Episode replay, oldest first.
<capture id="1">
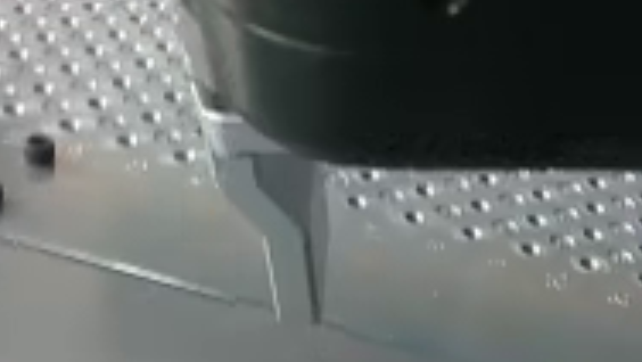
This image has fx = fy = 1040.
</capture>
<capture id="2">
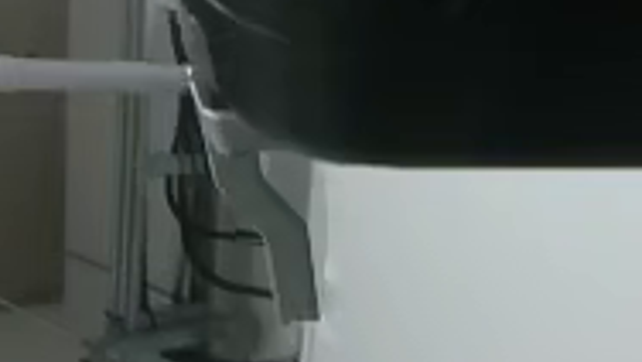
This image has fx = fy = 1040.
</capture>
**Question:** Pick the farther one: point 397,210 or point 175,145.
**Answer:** Point 175,145 is deeper.

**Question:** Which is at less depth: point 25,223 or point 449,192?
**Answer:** The closer one is point 449,192.

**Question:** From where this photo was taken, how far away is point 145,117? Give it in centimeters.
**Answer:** Somewhere near 195.9 centimetres.

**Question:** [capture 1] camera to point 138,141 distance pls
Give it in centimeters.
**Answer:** It's about 35.8 centimetres away.

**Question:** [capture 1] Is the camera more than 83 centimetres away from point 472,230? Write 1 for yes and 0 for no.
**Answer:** 0

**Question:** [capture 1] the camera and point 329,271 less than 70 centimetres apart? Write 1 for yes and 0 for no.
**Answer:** 1

